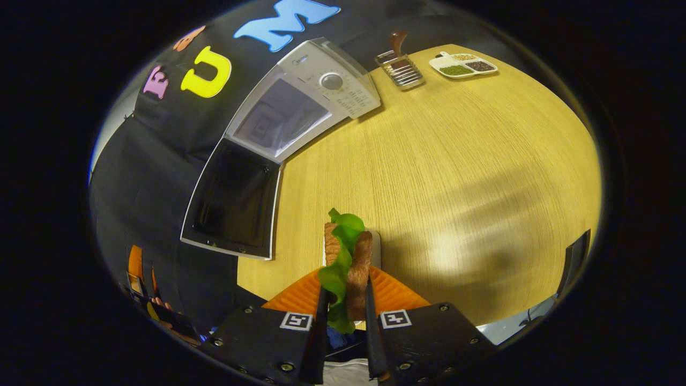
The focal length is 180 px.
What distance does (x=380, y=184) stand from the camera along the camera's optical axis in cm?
27.5

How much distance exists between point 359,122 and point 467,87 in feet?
0.891

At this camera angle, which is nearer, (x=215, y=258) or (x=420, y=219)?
(x=420, y=219)

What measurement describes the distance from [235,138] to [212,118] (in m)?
0.485

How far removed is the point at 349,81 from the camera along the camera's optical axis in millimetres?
263

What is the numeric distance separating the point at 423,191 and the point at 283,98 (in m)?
0.379

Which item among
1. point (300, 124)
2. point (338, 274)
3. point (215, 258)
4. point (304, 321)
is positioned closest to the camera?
point (304, 321)

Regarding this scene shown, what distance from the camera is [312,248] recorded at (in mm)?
320

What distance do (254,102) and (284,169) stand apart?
0.272 metres

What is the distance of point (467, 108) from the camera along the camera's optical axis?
203 millimetres

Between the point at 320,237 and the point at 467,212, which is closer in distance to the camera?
the point at 467,212

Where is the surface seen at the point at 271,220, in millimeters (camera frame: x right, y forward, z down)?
(-198, 425, 72)

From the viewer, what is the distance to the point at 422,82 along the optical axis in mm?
280

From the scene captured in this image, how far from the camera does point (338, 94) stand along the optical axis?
29.5 centimetres

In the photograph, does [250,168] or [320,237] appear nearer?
[320,237]

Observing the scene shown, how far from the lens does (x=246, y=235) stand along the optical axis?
35.8 cm

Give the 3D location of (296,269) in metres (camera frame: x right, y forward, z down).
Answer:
(-0.106, 0.327, 0.177)

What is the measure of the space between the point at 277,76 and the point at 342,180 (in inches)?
11.64

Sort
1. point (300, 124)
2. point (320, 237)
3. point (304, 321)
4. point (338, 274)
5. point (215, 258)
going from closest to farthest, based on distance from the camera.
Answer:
point (304, 321) < point (338, 274) < point (320, 237) < point (300, 124) < point (215, 258)

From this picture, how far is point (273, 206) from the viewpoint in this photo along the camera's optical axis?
447mm

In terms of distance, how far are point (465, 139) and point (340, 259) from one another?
24.9 cm

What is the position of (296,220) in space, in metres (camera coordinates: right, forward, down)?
(-0.116, 0.387, 0.063)

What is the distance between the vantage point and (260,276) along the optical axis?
0.409 metres
